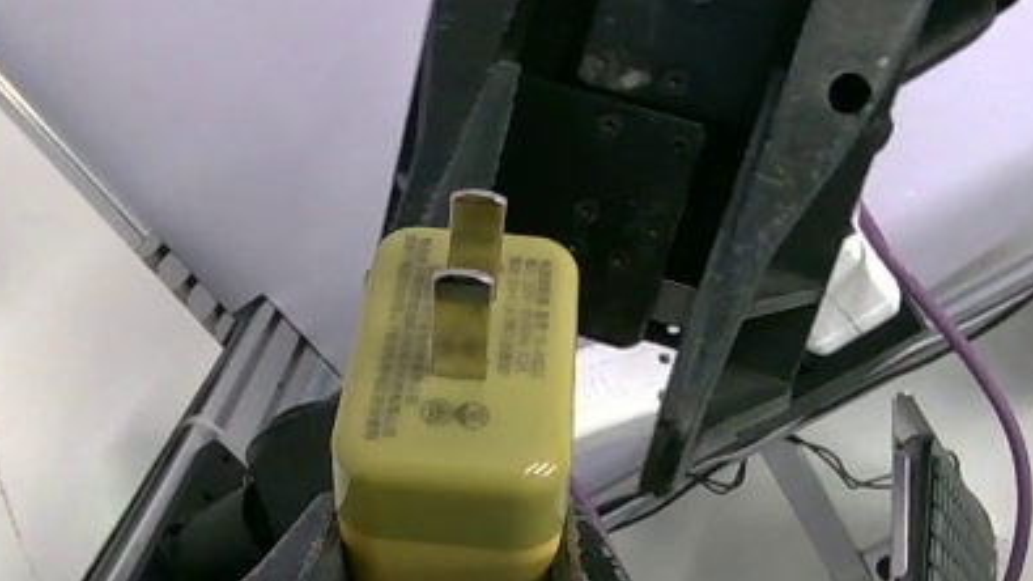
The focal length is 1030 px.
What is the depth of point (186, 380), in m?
0.668
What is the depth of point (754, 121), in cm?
20.4
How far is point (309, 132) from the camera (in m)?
0.734
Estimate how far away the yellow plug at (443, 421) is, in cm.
11.5
